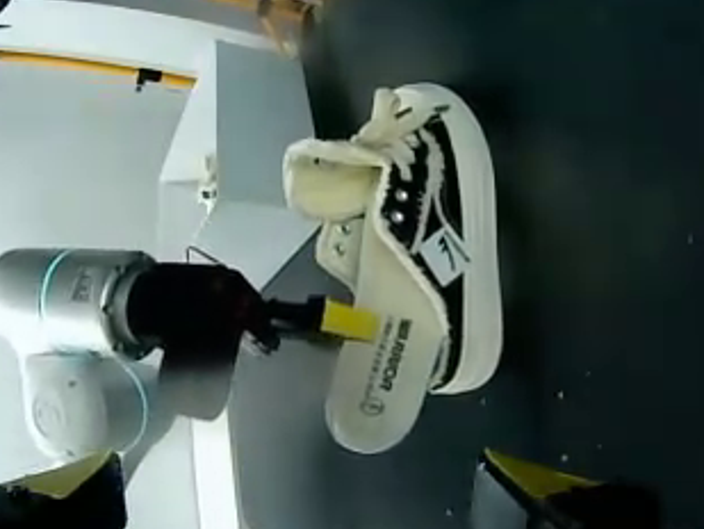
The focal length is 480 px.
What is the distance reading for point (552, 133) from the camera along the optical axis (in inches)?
12.38

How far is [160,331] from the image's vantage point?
347 millimetres

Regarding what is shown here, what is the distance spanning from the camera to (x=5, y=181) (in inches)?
59.28

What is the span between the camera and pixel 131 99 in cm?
193.4

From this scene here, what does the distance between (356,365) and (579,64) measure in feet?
0.874

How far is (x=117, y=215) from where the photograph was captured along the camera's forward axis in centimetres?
171.9

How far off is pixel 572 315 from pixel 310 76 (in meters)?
0.529

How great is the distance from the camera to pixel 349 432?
1.007 feet

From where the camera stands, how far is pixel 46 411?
14.08 inches

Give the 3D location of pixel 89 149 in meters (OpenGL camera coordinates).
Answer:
(-1.072, 0.497, -1.746)

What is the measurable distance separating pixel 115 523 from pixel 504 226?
0.319 meters

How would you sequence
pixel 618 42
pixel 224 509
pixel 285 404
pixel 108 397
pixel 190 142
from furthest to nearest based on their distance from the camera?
1. pixel 224 509
2. pixel 190 142
3. pixel 285 404
4. pixel 108 397
5. pixel 618 42

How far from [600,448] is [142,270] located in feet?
1.195

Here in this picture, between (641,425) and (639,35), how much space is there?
244 mm

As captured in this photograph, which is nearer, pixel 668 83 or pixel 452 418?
pixel 668 83

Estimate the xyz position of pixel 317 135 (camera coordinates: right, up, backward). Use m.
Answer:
(-0.044, 0.173, -0.628)

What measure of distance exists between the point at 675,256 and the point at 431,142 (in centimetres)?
19.4

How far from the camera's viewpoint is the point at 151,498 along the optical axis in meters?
1.392

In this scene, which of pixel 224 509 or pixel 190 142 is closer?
pixel 190 142

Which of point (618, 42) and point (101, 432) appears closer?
point (618, 42)

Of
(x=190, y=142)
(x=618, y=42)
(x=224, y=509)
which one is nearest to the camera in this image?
(x=618, y=42)

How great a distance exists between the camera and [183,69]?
2.339 m

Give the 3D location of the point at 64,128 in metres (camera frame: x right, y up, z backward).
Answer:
(-1.193, 0.597, -1.717)
